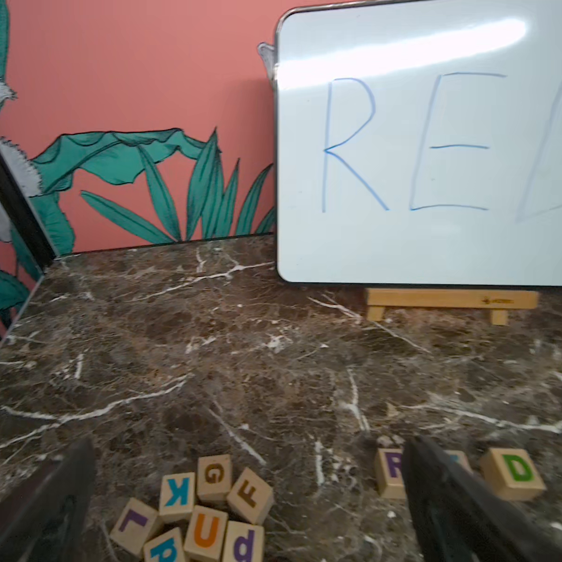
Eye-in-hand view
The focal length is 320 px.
The whiteboard at <477, 125> lies roughly 421 mm from the fingertips.
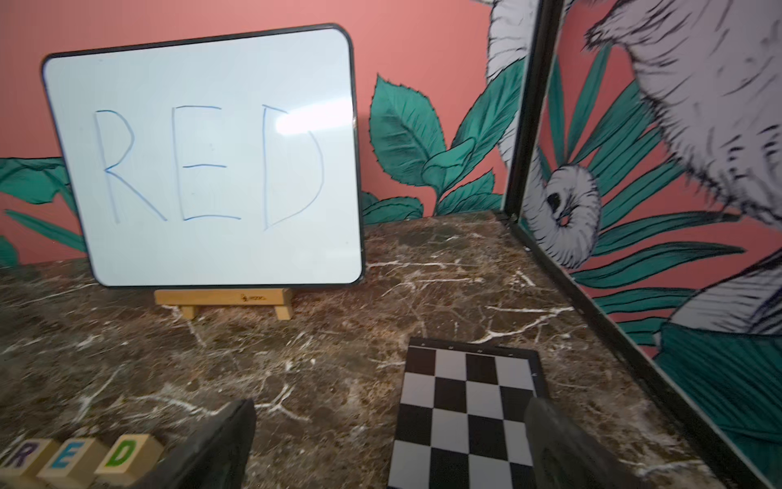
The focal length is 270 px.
The whiteboard at <207, 131> lies roughly 397 mm from the fingertips.
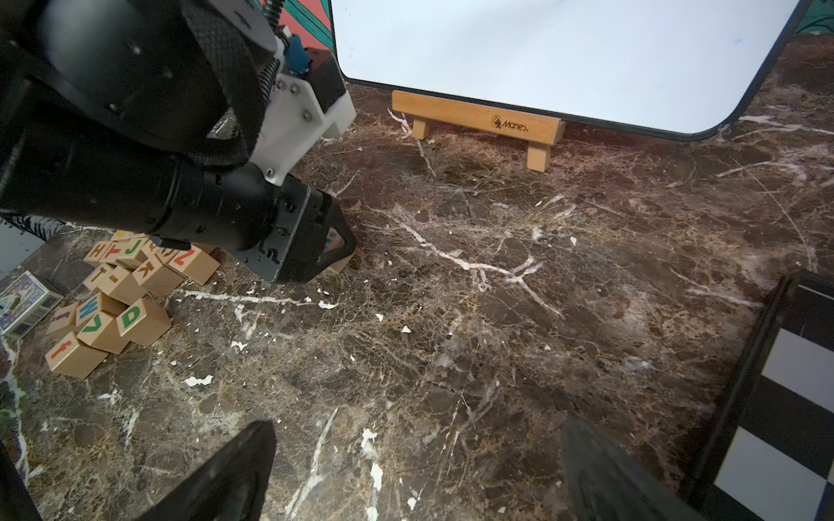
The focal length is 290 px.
The whiteboard at <644, 66> lies roughly 291 mm from the fingertips.
